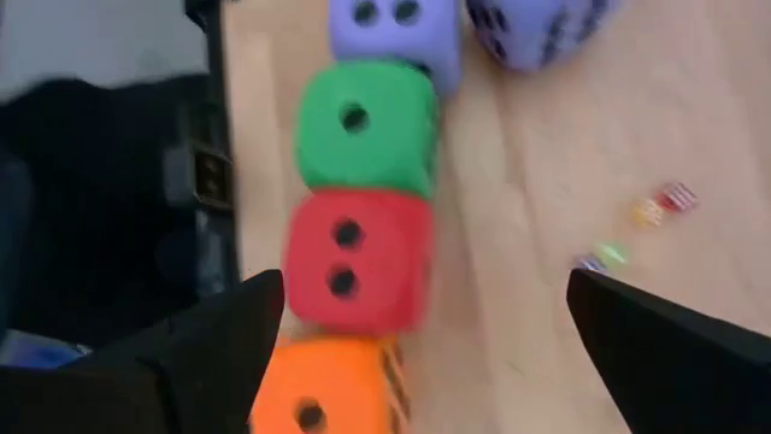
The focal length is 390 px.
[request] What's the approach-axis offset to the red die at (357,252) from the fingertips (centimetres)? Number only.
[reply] 8.8
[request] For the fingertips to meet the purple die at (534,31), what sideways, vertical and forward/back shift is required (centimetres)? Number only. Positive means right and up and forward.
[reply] [7.4, 7.8, 15.0]
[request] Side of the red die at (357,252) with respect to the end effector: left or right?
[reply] left
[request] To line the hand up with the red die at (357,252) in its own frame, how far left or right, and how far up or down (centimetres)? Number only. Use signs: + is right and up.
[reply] [-2.6, -3.2]
